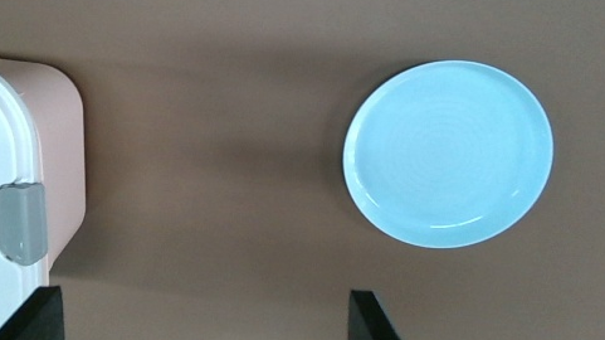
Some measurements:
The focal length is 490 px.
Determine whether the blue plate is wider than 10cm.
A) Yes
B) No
A)
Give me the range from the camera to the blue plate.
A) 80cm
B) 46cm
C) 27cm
B)
